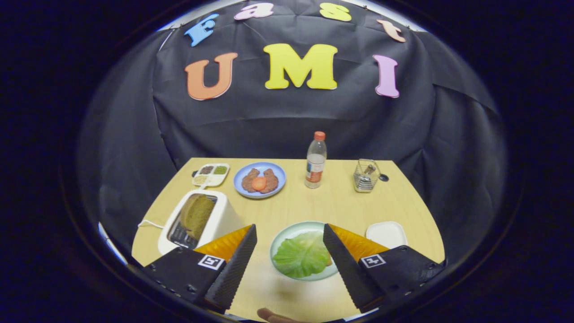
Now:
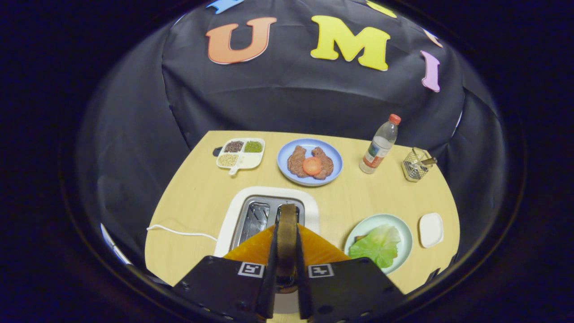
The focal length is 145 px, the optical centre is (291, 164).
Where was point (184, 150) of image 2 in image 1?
[173, 172]
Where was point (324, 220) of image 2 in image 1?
[261, 226]
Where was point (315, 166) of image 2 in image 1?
[261, 183]
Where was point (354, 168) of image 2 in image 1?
[300, 183]
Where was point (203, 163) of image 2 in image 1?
[184, 181]
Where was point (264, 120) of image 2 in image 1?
[234, 148]
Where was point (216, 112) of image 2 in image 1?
[197, 142]
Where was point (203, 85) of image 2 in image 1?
[186, 118]
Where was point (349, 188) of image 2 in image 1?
[289, 200]
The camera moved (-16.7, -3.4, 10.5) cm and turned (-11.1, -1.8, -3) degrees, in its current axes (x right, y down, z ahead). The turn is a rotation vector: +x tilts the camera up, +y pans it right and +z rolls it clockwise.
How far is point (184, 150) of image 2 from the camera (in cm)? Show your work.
Same point in image 1: (173, 172)
Lens distortion: too large to triangulate
Estimated depth ≈ 69.0 cm
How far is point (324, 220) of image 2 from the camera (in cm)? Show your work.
Same point in image 1: (261, 226)
Lens distortion: too large to triangulate
Estimated depth ≈ 32.3 cm
